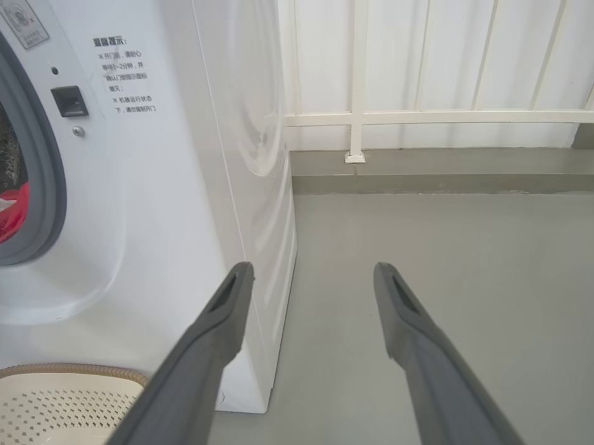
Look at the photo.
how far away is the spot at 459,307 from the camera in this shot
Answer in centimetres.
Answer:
roughly 57.2 cm
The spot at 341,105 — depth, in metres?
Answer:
roughly 0.974 m
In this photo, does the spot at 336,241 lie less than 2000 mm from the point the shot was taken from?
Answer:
yes
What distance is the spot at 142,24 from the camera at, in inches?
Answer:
roughly 6.6 in
